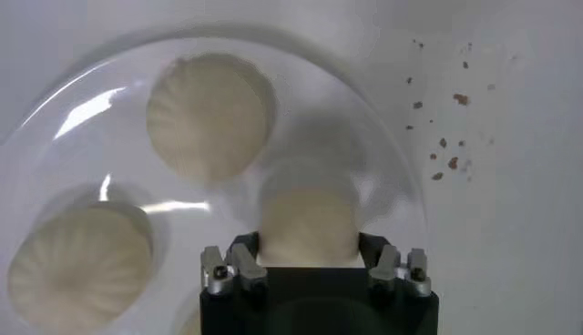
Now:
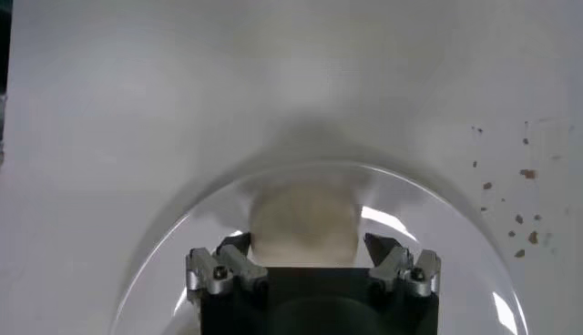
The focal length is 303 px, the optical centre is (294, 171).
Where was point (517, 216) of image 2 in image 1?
[442, 139]
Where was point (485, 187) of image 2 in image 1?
[415, 107]
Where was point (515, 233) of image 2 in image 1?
[436, 156]
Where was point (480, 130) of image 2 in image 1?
[421, 45]
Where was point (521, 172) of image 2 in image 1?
[454, 96]
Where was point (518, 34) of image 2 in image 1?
out of view
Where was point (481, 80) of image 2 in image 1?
out of view
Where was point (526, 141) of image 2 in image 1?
[465, 65]
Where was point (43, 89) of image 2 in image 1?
out of view
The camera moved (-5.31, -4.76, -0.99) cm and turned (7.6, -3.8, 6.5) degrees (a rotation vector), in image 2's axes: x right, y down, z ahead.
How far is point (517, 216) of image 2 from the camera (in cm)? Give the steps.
Same point in image 1: (442, 139)
Lens distortion: small
Without the rotation = (442, 139) rotated by (-7.6, 3.8, -6.5) degrees = (464, 161)
Parallax in y = 161 − 216 = -55 px
Pixels from centre = 161 − 171 = -10 px
Depth = (focal length × move down − pixels from centre × move ahead) / parallax = (303 × (-4.76) − (-10) × (-0.99)) / (-55) = (-1442.28 − 9.9) / (-55) = -1452.18 / (-55) = 26.4 cm
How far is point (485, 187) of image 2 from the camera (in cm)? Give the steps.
Same point in image 1: (415, 107)
Lens distortion: small
Without the rotation = (415, 107) rotated by (-7.6, 3.8, -6.5) degrees = (430, 132)
Parallax in x = 430 − 485 = -55 px
Pixels from centre = 430 − 294 = 136 px
Depth = (focal length × move right − pixels from centre × move ahead) / parallax = (303 × (-5.31) − 136 × (-0.99)) / (-55) = (-1608.93 − (-134.64)) / (-55) = -1474.29 / (-55) = 26.8 cm
